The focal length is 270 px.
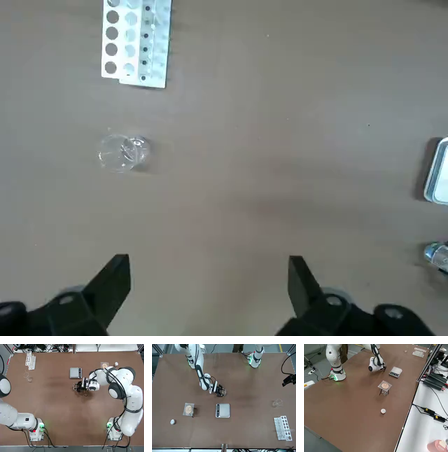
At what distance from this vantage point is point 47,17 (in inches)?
22.95

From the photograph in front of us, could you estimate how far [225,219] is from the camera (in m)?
0.654

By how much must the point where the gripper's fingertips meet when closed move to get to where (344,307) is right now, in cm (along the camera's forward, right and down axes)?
(-6.4, 4.9, -0.5)

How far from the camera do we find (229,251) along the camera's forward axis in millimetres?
668

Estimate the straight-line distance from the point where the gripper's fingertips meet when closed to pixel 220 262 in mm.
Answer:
546

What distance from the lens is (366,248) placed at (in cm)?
66.2

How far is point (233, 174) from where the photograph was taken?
2.085 feet

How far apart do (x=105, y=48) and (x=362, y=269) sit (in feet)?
2.484

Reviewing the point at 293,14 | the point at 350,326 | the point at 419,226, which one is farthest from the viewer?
the point at 419,226

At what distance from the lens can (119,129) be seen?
24.45 inches

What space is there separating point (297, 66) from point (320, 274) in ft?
1.650

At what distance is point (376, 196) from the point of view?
0.641m

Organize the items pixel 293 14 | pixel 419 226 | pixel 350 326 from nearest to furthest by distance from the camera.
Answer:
pixel 350 326, pixel 293 14, pixel 419 226

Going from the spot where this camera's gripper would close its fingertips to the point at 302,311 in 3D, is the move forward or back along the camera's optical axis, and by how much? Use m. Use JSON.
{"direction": "back", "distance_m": 0.043}

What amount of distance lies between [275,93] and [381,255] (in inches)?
18.75

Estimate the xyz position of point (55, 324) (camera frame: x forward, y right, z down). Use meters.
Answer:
(0.082, -0.052, 0.047)

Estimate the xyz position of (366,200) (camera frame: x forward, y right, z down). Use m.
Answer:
(0.642, 0.336, 0.066)

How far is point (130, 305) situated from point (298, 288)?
2.319ft

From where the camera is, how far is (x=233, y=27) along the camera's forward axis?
582 millimetres

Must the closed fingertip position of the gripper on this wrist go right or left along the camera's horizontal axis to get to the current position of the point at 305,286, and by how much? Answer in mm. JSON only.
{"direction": "right", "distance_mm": 40}

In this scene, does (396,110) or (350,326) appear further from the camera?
(396,110)

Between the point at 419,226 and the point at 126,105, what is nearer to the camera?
the point at 126,105

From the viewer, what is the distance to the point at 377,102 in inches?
23.80

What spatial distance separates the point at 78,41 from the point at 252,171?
0.482m

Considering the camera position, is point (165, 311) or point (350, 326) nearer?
point (350, 326)

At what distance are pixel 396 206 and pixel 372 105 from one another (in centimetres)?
24.9

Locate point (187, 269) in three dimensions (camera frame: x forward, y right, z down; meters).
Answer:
(0.677, -0.093, 0.243)
